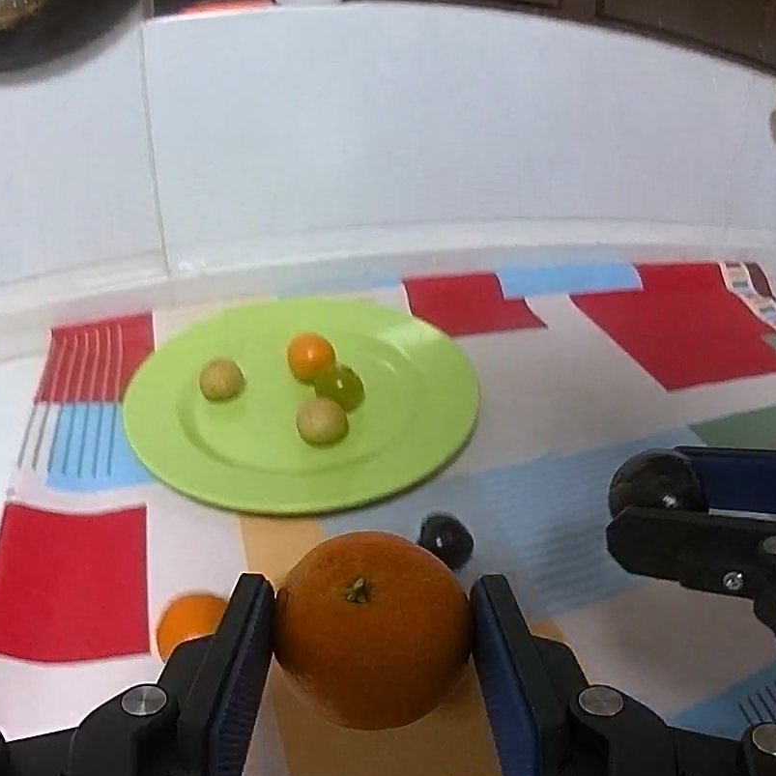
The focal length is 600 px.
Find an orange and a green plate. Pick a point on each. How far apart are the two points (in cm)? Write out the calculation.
Orange: pixel (375, 626), depth ≈ 10.2 cm
Green plate: pixel (241, 456), depth ≈ 32.4 cm
Offset across the image ≈ 7.6 cm
Depth offset = 32.4 - 10.2 = 22.2 cm
Total distance = √(offset across the image² + depth offset²) = √(7.6² + 22.2²) = 23.5 cm
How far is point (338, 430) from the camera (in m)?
0.326
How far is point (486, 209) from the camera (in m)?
0.479
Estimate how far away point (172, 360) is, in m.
0.381
